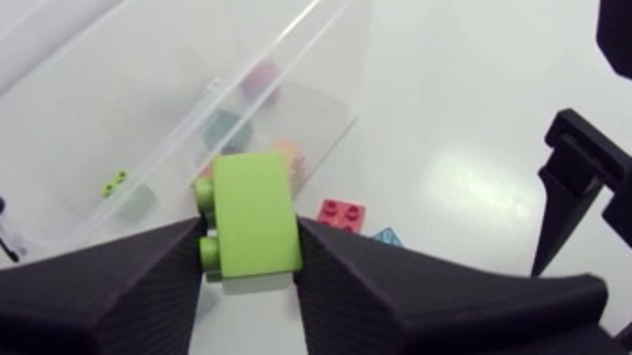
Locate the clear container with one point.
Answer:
(88,12)

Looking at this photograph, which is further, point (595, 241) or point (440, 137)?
point (440, 137)

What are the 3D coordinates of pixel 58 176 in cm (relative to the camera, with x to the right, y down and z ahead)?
(-19.4, 0.5, 28.2)

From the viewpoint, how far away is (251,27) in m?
0.39

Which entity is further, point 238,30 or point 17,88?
point 238,30

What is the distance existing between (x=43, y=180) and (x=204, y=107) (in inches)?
7.70

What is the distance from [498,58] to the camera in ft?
1.32

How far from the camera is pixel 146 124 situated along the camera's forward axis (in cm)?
34.3

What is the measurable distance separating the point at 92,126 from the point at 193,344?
18.3cm

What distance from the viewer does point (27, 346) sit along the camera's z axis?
0.124 ft

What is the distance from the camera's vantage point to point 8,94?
0.734 ft

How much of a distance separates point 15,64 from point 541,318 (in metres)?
0.30

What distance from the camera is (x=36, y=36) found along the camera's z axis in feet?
0.75

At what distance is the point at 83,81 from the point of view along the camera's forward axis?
27.2cm

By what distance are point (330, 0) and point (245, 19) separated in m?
0.21

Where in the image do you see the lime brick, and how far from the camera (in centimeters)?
(251,206), 10.0 centimeters

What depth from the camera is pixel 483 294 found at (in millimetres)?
55

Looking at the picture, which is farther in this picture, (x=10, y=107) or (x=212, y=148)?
(x=10, y=107)

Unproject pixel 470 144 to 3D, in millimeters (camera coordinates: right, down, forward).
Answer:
(134, -24, 349)
